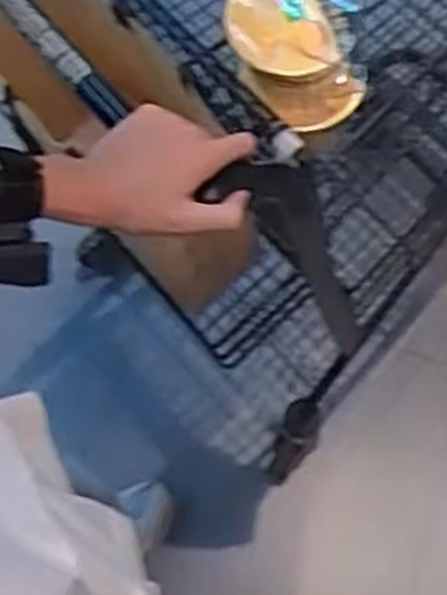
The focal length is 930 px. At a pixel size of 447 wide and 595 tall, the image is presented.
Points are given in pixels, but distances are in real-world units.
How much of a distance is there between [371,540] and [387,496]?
0.07 meters

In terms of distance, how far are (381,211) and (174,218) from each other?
934 mm

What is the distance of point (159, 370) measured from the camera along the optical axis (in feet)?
5.48

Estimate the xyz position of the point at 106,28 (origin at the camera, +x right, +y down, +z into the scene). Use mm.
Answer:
(-123, -279, 954)

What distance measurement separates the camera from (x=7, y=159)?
2.038ft

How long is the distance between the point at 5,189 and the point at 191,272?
40.9 cm

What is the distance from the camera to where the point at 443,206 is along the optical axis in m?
1.57

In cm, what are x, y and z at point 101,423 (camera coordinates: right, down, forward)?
(-20.4, 20.7, 165.1)

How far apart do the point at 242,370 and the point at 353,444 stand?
236 millimetres

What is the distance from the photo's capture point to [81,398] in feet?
5.44

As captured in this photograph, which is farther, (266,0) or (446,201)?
(446,201)

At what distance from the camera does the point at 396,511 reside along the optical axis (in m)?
1.59

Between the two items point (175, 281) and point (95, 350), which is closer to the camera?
point (175, 281)

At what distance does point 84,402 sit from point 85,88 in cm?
98.8

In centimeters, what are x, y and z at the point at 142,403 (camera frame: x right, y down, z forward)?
(-13.6, 17.7, 165.4)

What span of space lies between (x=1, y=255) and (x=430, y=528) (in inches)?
43.29

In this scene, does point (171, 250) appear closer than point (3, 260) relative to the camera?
No

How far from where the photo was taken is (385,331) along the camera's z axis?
171.0cm

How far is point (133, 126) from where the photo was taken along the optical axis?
688 millimetres

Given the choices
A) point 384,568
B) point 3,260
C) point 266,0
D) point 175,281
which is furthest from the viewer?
point 384,568

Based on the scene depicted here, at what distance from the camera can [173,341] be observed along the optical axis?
5.619 feet

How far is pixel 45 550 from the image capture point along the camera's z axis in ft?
1.72

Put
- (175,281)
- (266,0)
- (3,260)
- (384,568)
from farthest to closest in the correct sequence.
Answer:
(384,568)
(175,281)
(266,0)
(3,260)
